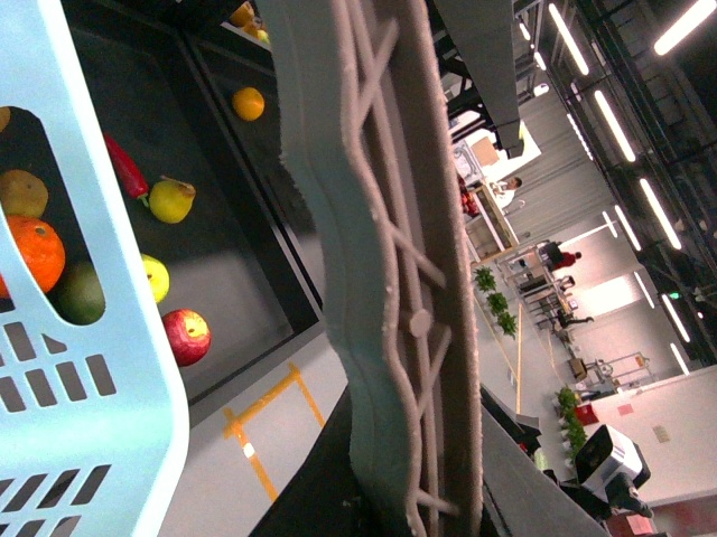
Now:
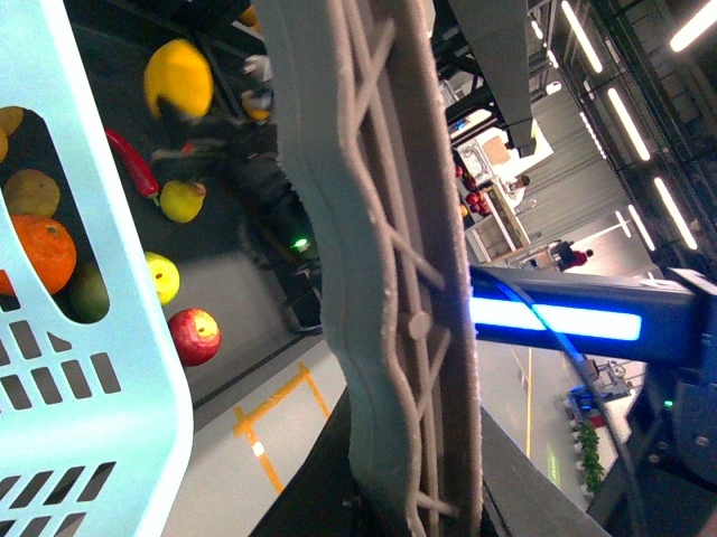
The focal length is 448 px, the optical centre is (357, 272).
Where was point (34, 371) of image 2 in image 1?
[28, 373]
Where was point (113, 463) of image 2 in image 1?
[108, 466]
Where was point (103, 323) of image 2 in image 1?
[98, 325]
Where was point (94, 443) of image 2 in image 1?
[89, 446]
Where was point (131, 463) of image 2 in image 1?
[126, 466]
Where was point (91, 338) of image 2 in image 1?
[86, 340]
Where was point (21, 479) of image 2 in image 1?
[15, 482]
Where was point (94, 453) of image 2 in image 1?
[89, 456]
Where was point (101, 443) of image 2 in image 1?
[96, 446]
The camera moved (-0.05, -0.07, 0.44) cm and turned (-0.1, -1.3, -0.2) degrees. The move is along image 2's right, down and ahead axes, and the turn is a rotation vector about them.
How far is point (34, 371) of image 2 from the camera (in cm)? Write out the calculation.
Match in image 1: (28, 373)
Lens distortion: small
With the camera's turn undone = (28, 373) rotated by (0.1, 1.3, 0.2) degrees = (43, 369)
Shift in x = 43 - 34 = 9 px, too small to triangulate
Estimated depth ≈ 23.4 cm
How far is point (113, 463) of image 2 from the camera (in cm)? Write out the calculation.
Match in image 1: (108, 466)
Lens distortion: small
With the camera's turn undone = (108, 466) rotated by (0.1, 1.3, 0.2) degrees = (121, 462)
Shift in x = 121 - 113 = 8 px, too small to triangulate
Estimated depth ≈ 21.6 cm
